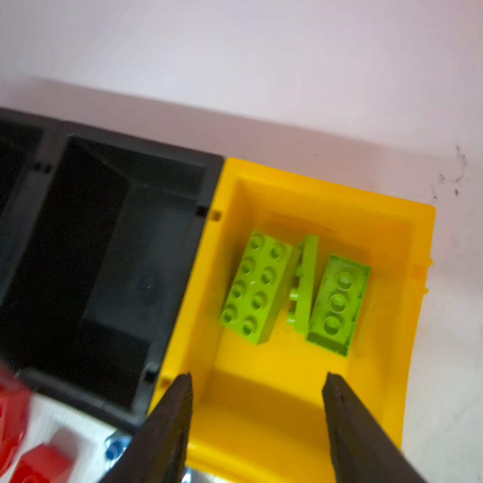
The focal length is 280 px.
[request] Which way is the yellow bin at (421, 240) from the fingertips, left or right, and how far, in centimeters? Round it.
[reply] Roughly 9 centimeters right.
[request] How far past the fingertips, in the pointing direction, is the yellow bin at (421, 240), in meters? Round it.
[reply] Approximately 0.07 meters.
